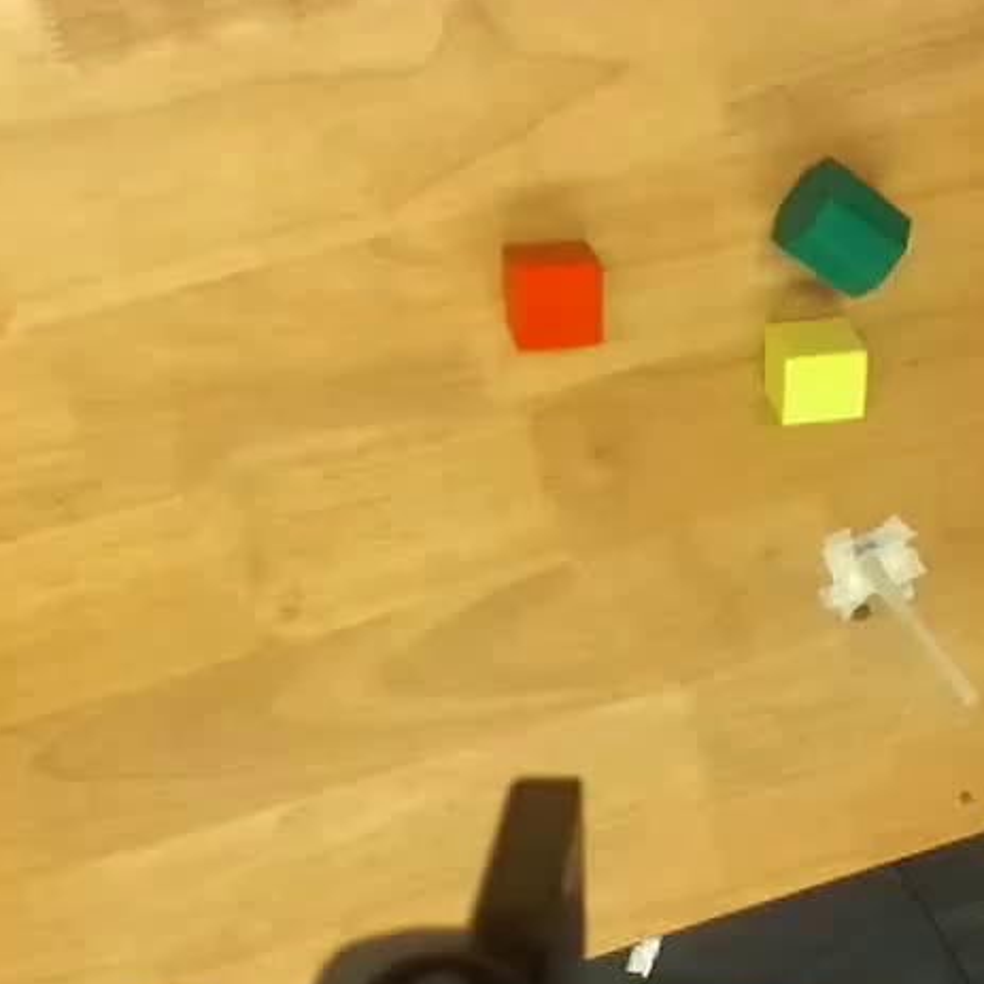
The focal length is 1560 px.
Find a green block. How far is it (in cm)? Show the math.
Position in the image: (842, 228)
Endpoints: (792, 191), (891, 269)
Apparent span = √((891 - 792)² + (269 - 191)²) = 126 px
Real span ≈ 4.7 cm
Depth = focal length × real span / apparent span = 1560 × 4.7 / 126 = 58.2 cm
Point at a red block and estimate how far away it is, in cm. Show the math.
Position in the image: (551, 270)
Endpoints: (553, 243), (553, 349)
Apparent span = 349 - 243 = 106 px
Real span ≈ 3.8 cm
Depth = focal length × real span / apparent span = 1560 × 3.8 / 106 = 55.9 cm
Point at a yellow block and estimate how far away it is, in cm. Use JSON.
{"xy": [815, 355], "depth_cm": 61.0}
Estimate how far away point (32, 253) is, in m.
0.544
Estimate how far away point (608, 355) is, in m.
0.618
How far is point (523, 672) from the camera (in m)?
0.683
